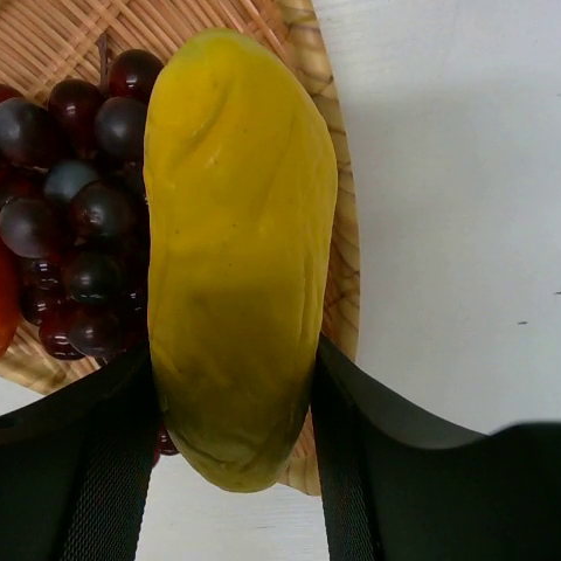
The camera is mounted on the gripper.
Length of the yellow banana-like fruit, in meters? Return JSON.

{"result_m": 0.11}

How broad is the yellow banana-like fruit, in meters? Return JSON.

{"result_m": 0.04}

